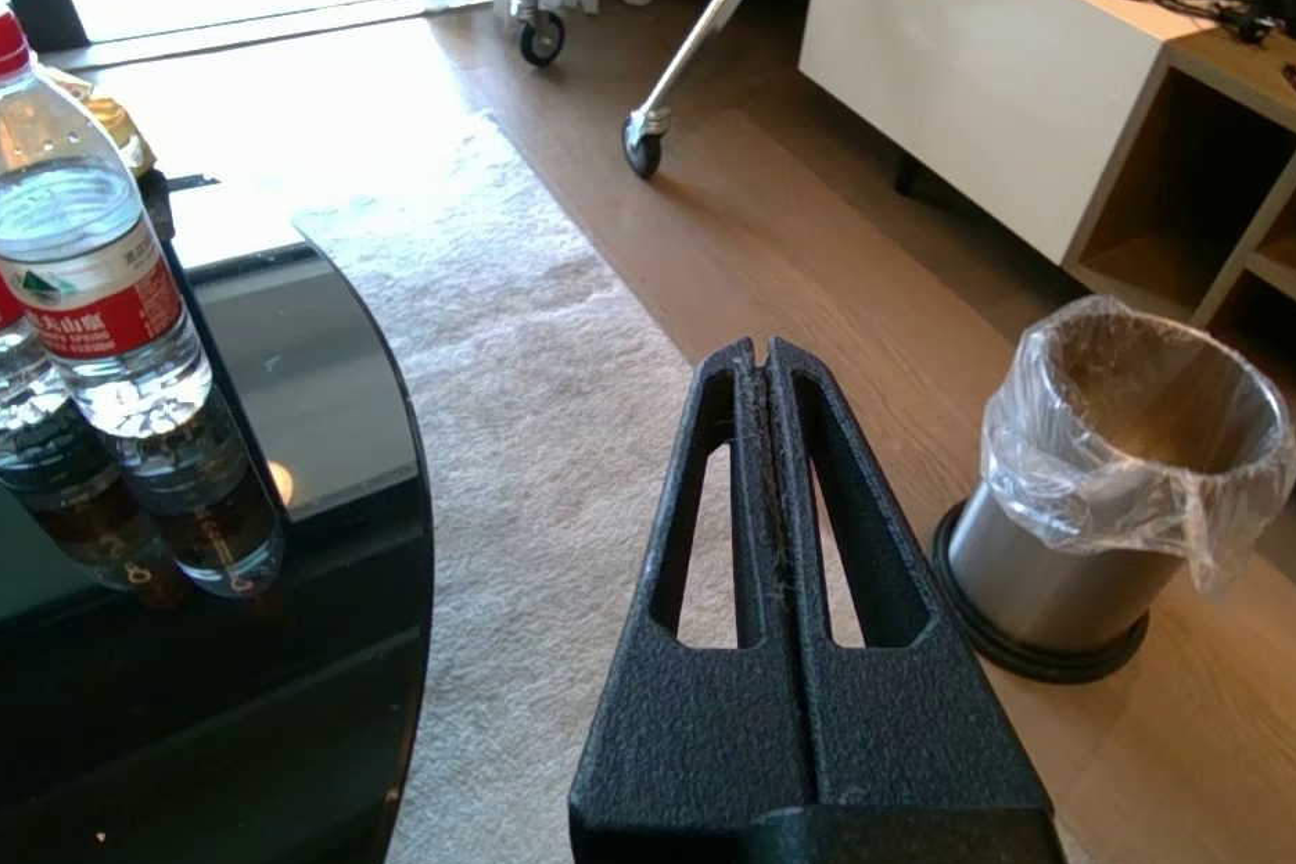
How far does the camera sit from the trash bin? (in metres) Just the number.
0.649

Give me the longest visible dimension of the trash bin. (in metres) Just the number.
0.367

